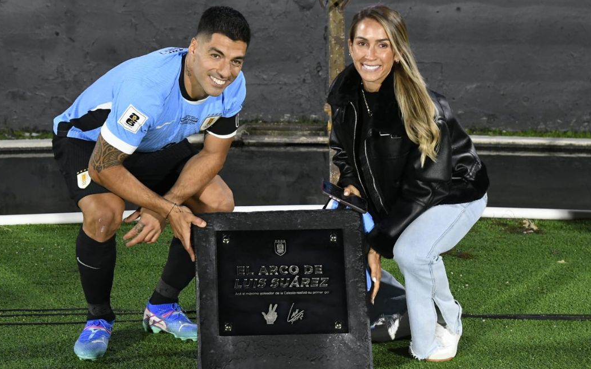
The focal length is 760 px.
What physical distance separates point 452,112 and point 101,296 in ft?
5.50

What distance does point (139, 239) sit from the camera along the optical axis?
3.05 m

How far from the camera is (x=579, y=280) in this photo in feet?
13.3

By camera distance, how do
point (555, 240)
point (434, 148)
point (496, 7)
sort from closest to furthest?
point (434, 148), point (555, 240), point (496, 7)

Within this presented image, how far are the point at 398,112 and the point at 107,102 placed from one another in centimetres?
124

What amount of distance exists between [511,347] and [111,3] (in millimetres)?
6907

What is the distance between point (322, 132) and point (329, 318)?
5723 mm

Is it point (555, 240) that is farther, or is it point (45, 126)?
point (45, 126)

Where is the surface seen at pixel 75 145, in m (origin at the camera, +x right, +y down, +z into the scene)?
(-0.96, -0.17, 3.32)

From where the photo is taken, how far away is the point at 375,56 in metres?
2.95

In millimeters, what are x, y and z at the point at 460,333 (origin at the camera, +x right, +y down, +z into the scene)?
(691, 624, 3156)

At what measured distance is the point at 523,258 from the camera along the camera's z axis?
443 centimetres

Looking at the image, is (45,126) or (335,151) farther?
(45,126)

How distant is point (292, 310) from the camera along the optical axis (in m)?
2.86

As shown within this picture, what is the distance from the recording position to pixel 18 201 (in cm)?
667

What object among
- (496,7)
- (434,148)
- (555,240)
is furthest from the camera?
(496,7)

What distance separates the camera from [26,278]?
4.20 metres

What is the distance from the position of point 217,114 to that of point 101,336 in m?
1.07

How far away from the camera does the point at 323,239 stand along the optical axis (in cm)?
288

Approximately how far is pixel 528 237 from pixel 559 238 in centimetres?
19

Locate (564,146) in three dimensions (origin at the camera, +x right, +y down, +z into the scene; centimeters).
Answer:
(289, -41, 812)

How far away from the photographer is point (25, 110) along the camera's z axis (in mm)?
8941

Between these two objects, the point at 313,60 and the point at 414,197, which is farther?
the point at 313,60
